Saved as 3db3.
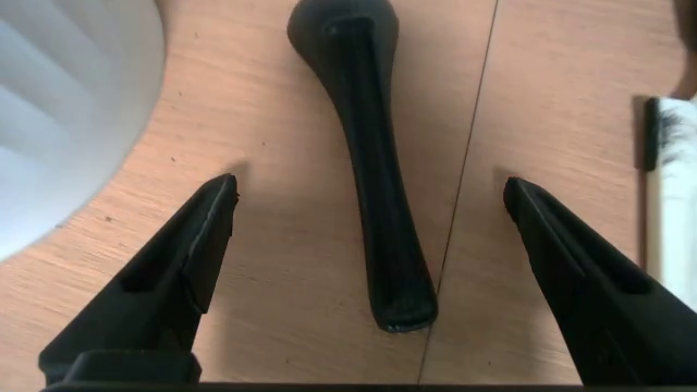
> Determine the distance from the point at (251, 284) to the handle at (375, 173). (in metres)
About 0.067 metres.
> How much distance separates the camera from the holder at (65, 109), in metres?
About 0.117 metres.
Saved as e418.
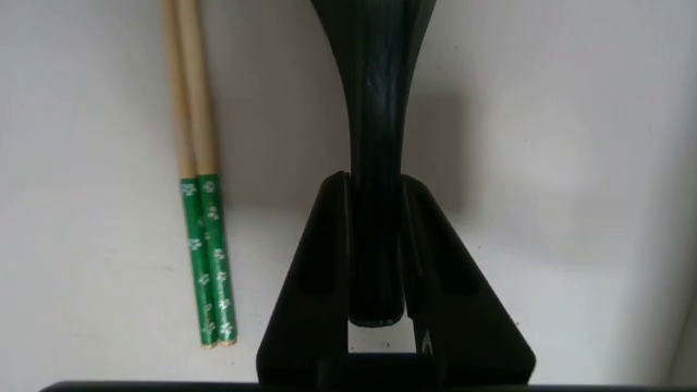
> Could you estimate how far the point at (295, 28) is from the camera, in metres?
About 0.142 metres.
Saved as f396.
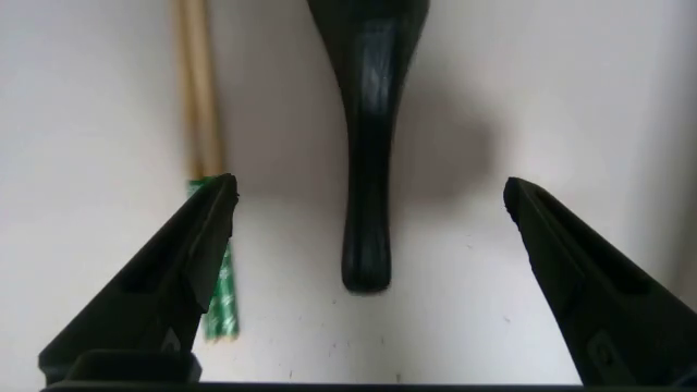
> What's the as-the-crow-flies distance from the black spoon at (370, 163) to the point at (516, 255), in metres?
About 0.082 metres.
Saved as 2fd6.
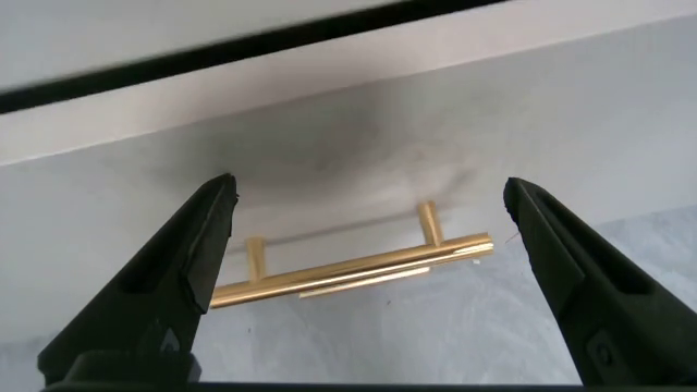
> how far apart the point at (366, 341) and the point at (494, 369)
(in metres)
About 0.206 metres.
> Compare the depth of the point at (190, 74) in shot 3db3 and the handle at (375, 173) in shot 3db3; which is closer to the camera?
The handle at (375, 173) in shot 3db3.
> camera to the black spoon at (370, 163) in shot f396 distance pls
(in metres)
About 0.142 metres.
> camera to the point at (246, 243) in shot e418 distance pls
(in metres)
About 0.161 metres.
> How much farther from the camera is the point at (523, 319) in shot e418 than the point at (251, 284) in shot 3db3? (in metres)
0.024 metres.
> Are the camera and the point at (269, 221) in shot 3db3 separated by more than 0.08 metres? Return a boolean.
True
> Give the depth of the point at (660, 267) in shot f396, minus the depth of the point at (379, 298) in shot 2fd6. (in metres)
-0.462 metres.
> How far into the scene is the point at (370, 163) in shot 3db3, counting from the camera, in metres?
About 0.138 metres.
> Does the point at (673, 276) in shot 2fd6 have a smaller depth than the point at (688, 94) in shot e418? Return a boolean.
False
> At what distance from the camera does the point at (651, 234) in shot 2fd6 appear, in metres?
About 0.601 metres.
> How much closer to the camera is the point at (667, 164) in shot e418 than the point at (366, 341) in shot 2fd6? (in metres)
0.449 metres.
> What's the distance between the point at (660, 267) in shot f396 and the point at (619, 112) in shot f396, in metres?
About 0.073 metres.
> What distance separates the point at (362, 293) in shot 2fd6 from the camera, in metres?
About 0.629 metres.
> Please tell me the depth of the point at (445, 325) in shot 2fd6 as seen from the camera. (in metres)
About 0.589 metres.
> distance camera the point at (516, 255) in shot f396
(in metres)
About 0.162 metres.
